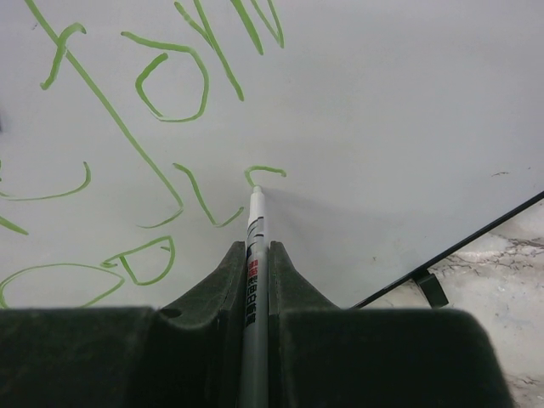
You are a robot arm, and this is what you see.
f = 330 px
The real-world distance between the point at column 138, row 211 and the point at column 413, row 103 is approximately 16.1 centimeters.
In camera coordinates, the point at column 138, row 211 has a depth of 18.4 centimeters.
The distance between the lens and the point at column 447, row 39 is 16.4 centimeters.
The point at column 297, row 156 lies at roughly 18.3 centimeters from the camera.
